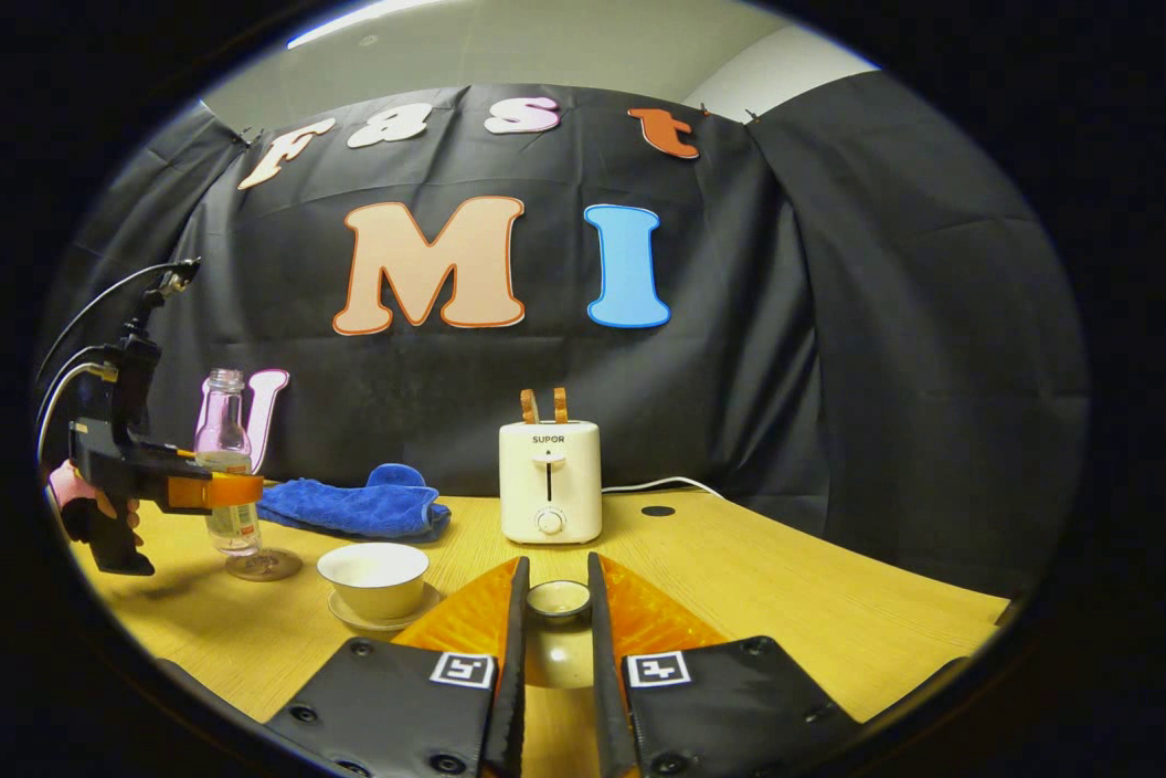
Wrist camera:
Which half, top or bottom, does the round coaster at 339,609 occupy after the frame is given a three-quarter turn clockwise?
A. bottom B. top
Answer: A. bottom
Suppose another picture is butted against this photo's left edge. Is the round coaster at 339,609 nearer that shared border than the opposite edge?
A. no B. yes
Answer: B. yes
